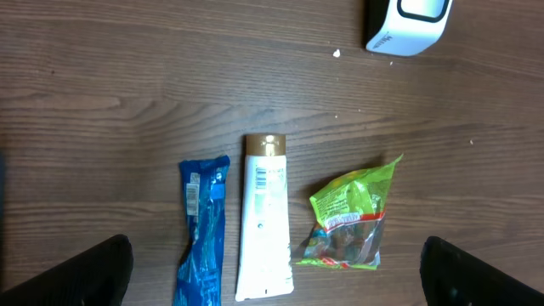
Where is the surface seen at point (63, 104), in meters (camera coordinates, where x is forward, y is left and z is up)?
(0.312, 0.240, 0.056)

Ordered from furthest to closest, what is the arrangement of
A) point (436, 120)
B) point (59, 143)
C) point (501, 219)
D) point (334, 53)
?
point (501, 219)
point (436, 120)
point (334, 53)
point (59, 143)

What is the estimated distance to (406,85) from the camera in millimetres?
419

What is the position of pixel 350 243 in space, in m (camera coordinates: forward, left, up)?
(0.351, -0.098, -0.114)

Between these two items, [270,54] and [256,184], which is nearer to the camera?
[256,184]

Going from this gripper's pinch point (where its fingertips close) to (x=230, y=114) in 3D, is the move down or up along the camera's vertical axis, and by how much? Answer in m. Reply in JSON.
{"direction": "up", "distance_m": 0.085}

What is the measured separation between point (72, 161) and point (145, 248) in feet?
0.434

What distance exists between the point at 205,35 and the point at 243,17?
5.6 centimetres

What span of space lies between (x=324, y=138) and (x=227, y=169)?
143 millimetres

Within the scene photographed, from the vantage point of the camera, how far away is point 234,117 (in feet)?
1.174

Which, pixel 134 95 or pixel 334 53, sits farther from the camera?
pixel 334 53

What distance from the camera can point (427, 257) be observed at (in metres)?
0.087

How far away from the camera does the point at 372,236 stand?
344mm

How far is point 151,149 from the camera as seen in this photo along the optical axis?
334 millimetres

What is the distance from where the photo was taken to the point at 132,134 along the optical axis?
1.080ft

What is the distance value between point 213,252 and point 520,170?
528 mm

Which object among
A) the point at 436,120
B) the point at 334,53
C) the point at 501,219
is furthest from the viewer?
the point at 501,219

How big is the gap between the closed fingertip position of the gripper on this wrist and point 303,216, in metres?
0.293

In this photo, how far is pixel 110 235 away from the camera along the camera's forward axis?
0.324 meters

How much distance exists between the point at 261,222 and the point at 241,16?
0.265 m

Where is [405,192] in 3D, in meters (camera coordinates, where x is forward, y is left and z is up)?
(0.418, -0.200, -0.059)

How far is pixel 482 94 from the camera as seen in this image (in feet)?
1.488

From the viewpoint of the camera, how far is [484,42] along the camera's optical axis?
1.490 ft

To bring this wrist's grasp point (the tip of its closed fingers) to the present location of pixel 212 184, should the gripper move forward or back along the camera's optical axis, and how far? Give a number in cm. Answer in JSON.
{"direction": "forward", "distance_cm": 22.4}

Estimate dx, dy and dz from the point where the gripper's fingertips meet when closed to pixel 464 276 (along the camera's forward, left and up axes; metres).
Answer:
(-0.025, -0.050, 0.002)

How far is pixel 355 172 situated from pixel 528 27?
16.92 inches
